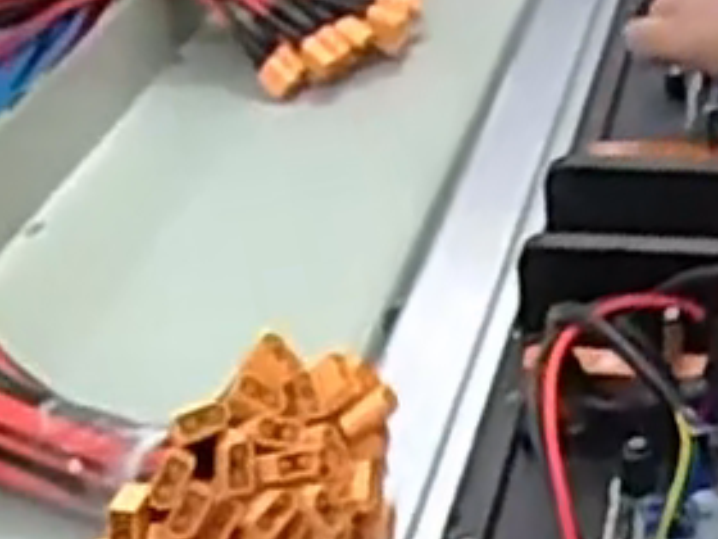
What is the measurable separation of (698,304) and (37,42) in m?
0.474

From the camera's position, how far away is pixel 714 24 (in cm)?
71.2

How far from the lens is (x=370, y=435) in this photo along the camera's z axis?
53.8cm

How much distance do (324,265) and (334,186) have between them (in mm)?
45

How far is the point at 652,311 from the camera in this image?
59.4cm

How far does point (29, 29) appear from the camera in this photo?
0.938 meters

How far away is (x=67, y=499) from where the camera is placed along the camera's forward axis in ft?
1.859

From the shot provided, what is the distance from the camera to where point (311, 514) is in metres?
0.514

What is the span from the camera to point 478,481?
0.601 m

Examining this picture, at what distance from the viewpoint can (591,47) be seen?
91.9 cm

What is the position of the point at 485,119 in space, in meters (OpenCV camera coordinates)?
(0.064, -0.076, 0.866)

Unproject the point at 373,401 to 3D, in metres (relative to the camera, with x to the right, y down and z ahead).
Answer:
(0.005, 0.041, 0.537)

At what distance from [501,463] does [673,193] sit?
13.8cm

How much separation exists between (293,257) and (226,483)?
39.3 centimetres

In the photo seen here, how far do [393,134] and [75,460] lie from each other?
0.379m

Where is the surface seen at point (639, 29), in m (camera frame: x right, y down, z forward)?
(0.124, -0.106, 0.754)

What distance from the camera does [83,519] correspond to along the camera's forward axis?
565 millimetres

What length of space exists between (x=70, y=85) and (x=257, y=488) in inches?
14.67
